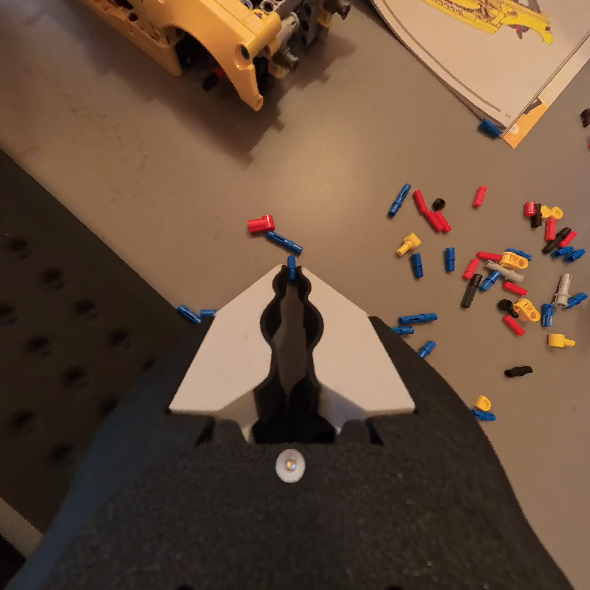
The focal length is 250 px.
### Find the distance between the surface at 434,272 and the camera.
About 16.6 centimeters

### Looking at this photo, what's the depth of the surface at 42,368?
About 11.1 centimeters

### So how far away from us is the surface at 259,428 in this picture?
About 13.1 centimeters

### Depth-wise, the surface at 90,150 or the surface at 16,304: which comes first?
The surface at 16,304

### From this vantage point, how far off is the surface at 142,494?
About 4.6 centimeters

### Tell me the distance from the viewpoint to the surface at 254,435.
About 12.9 centimeters

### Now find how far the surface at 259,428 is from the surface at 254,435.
About 0.4 centimeters

